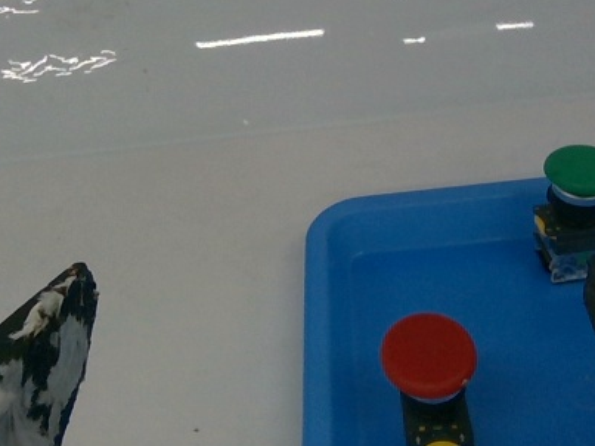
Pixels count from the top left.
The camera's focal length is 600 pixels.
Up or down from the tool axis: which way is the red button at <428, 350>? Down
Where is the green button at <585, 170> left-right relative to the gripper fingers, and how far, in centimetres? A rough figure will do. 15 centimetres right
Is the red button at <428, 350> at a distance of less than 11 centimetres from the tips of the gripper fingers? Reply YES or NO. NO
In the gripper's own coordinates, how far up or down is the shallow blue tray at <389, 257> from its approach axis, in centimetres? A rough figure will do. 19 centimetres down
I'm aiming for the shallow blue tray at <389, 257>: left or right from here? Right
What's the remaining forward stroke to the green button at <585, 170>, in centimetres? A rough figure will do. Around 18 centimetres
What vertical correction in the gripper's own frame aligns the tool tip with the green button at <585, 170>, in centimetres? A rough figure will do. 10 centimetres down
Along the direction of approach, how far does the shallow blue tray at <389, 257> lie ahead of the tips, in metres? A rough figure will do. Around 0.21 metres
